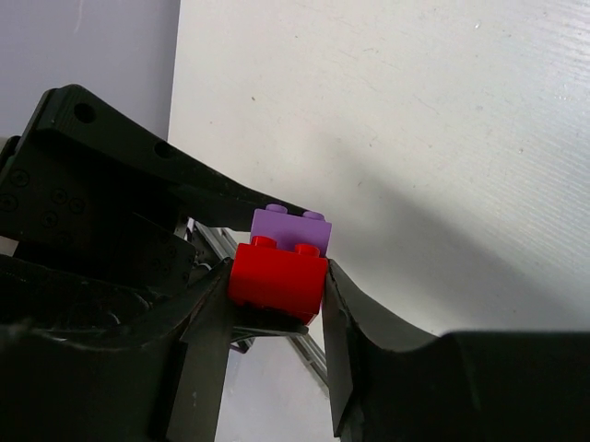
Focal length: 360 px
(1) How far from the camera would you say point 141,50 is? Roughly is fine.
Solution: About 24 inches
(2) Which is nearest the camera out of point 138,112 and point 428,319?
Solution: Point 428,319
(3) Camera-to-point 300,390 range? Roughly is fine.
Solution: About 19 inches
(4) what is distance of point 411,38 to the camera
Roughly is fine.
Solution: About 11 inches
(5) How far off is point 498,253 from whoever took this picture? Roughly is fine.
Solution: About 10 inches
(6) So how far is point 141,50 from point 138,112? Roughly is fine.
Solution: About 4 inches
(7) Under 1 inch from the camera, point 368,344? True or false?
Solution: False
